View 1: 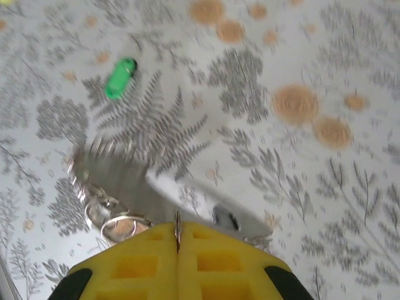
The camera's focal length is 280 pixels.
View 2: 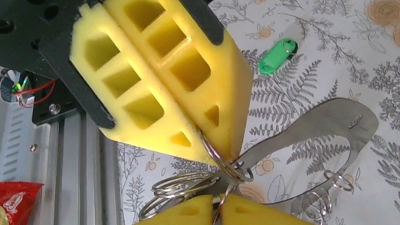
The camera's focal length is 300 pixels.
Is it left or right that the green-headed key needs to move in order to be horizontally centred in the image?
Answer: left
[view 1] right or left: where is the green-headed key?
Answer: left
